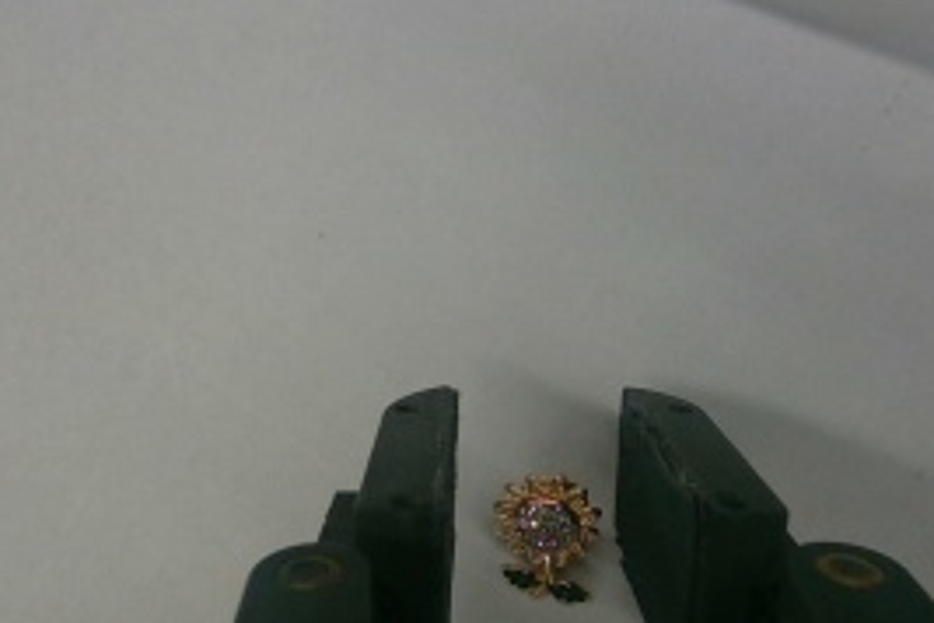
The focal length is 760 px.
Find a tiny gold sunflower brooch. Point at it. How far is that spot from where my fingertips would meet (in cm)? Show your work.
Where the fingertips would meet: pixel (530, 463), depth ~ 11.2 cm
Tiny gold sunflower brooch: pixel (543, 530), depth ~ 11.4 cm
Forward = object depth - fingertip depth = 11.4 - 11.2 = 0.2 cm
Right of the fingertips ~ 0.2 cm
Down from the fingertips ~ 1.0 cm
Distance = sqrt(forward**2 + right**2 + down**2) = sqrt(0.2**2 + 0.2**2 + 1.0**2) = 1.0 cm
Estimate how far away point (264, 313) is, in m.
0.136
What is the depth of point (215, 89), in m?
0.142
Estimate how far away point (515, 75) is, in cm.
12.4
